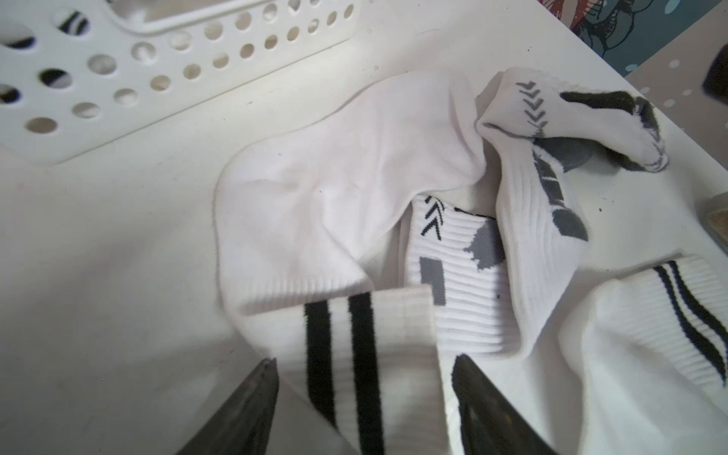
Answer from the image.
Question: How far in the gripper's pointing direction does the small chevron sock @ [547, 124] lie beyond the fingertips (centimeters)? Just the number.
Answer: 11.2

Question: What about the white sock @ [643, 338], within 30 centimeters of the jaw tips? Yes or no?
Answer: yes

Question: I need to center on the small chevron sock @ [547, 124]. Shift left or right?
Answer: right

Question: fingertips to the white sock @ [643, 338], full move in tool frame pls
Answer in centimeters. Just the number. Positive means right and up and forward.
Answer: [16.6, -3.7, 4.3]

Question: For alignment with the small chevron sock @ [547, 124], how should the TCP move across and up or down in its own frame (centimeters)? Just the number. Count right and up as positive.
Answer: [12.0, 6.6]

